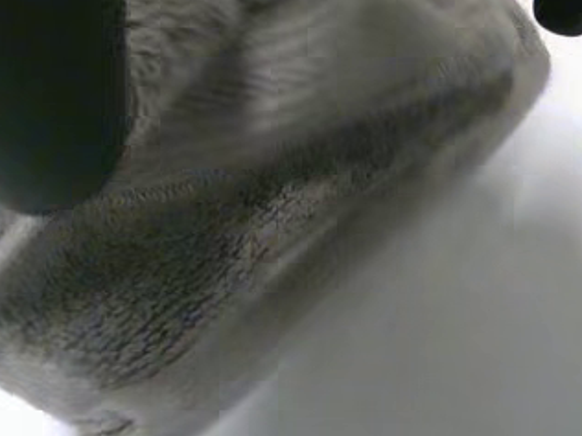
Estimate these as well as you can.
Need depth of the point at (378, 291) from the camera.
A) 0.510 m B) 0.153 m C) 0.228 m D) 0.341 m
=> D)
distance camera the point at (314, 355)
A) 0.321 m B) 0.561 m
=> A)
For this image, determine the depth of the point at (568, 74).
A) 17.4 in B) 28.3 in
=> A)
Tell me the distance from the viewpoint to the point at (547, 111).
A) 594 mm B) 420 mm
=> B)
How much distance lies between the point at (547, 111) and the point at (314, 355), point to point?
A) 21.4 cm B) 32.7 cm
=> A)
